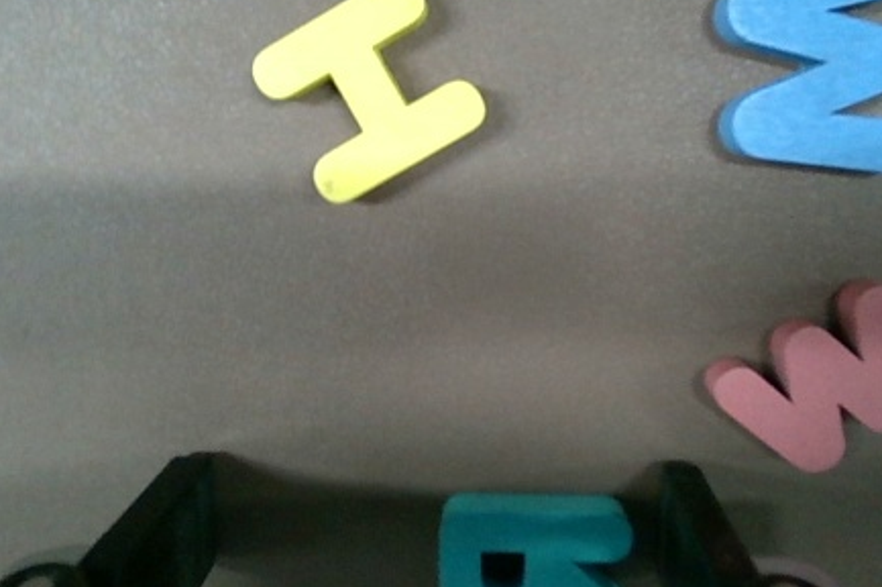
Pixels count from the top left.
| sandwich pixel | Not found. |
